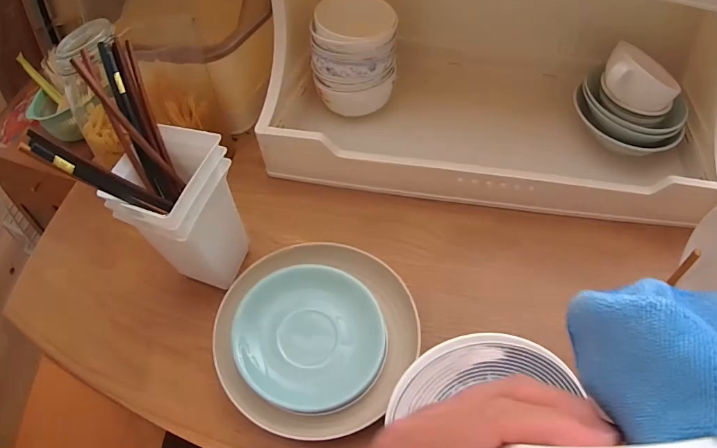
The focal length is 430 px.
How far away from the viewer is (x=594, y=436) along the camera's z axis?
4.67 inches

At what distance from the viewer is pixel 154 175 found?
1.280 ft

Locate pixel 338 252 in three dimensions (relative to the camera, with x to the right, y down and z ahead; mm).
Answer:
(-20, 29, 429)

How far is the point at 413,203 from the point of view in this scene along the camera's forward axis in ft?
1.598

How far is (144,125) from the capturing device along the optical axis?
1.219 feet

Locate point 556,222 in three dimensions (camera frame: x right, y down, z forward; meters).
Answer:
(0.216, 0.001, 0.435)

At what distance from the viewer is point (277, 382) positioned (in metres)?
0.365

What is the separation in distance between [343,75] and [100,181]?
0.312m

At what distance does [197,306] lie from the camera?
436mm

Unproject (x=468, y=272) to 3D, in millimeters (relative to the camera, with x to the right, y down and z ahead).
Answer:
(110, 50, 421)

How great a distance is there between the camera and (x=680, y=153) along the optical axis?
447 millimetres

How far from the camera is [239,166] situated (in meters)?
0.570

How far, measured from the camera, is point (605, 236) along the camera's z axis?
1.346 feet
